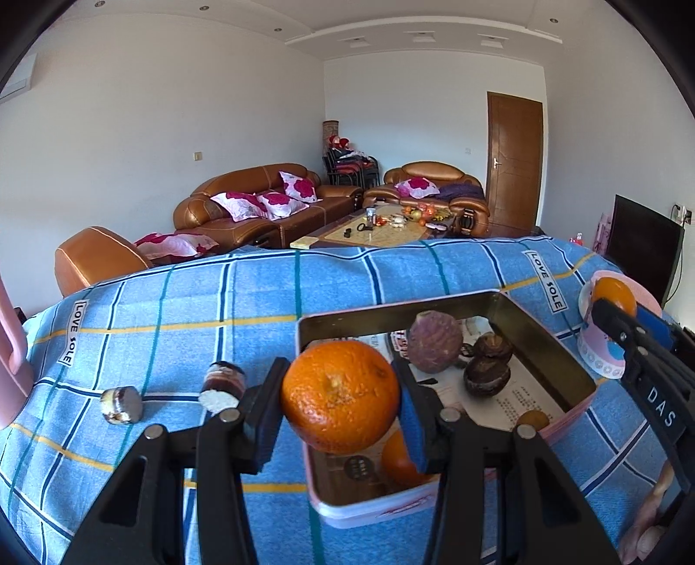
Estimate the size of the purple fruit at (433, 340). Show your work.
Real size ~ 4.8 cm
Edge pixels: (425, 372), (442, 312)
Apparent size = sqrt((442 - 425)**2 + (372 - 312)**2) = 62 px
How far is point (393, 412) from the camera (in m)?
0.089
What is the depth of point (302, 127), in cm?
333.4
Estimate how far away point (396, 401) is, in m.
0.091
